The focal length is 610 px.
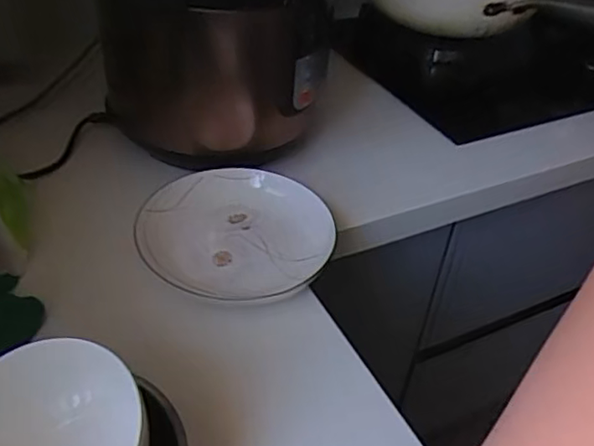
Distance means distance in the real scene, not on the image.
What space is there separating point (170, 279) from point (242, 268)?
8.4 cm

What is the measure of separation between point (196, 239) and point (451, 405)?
928mm

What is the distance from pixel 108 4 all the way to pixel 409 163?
412 mm

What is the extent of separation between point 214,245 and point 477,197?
14.24 inches

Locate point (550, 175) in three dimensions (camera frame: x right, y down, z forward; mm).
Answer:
(355, -66, 856)

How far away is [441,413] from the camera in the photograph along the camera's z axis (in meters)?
1.357

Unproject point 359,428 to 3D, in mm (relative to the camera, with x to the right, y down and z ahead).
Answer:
(55, 180, 535)

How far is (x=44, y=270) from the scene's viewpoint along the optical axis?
59.6cm

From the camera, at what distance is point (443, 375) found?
51.89 inches

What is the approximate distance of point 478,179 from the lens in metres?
0.802

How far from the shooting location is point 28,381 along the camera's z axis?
39.4 cm

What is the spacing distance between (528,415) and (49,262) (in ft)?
1.621

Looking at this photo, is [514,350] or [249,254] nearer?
[249,254]

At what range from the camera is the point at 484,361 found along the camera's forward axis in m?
1.335

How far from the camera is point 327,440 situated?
0.525 m

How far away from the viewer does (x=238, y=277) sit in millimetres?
617

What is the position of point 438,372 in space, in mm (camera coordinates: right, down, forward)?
(303, 320, 1310)

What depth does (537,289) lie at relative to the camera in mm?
1111

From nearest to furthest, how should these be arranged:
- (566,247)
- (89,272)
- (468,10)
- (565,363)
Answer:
(565,363) → (89,272) → (468,10) → (566,247)

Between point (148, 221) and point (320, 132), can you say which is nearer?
point (148, 221)

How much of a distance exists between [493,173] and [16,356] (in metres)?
0.626

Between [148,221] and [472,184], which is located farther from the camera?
[472,184]

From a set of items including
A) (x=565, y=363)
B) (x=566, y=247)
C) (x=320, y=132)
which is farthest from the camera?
(x=566, y=247)
